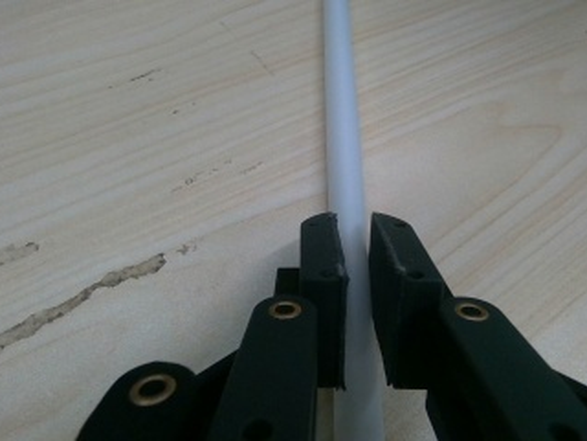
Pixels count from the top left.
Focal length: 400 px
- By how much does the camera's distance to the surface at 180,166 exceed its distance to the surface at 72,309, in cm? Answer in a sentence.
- Relative to the camera, the surface at 180,166 is deeper than the surface at 72,309 by 2.6 cm.
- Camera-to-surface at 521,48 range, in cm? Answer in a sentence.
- The photo places the surface at 521,48 at a depth of 17.0 cm.
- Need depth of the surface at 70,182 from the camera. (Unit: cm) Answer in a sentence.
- From the viewpoint of this photo, the surface at 70,182 is 13.2 cm away.
